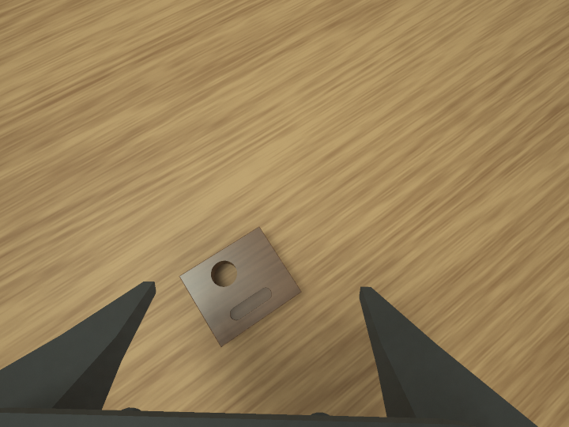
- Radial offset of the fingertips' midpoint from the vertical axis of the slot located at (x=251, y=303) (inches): 0.3
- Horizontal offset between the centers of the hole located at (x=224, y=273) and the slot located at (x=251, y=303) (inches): 1.0
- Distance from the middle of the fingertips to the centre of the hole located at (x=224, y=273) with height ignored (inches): 0.9
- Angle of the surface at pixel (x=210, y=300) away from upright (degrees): 90
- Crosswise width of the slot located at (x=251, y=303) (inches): 0.3
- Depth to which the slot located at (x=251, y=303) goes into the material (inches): 0.2
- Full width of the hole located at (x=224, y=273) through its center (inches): 0.7
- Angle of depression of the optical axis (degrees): 75
